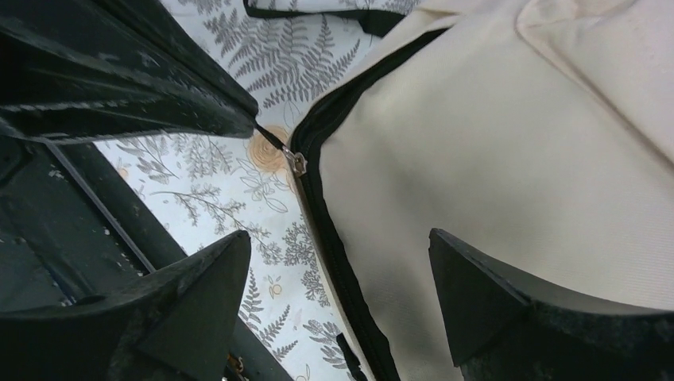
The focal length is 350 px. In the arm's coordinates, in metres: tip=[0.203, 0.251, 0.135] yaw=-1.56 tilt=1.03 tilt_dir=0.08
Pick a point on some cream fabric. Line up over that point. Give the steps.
Cream fabric: pixel (501, 146)
Spot straight below the gripper: (346, 238)
Error right in the picture ~ 0.077 m
Error up in the picture ~ 0.043 m
Picture right, in the arm's axes = (cos(yaw), sin(yaw)) = (cos(-1.56), sin(-1.56)) = (0.011, -1.000)
Picture up, in the arm's axes = (-sin(yaw), cos(yaw)) = (1.000, 0.011)
Move = error right * picture right + error up * picture up = 0.077 * (0.011, -1.000) + 0.043 * (1.000, 0.011) = (0.044, -0.077) m
Goal = tip + move = (0.203, 0.251) + (0.044, -0.077) = (0.247, 0.174) m
Distance to move = sqrt(0.044**2 + (-0.077)**2) = 0.089 m
Lined up before the move (within 0.02 m)? 0.089 >= 0.02, so no
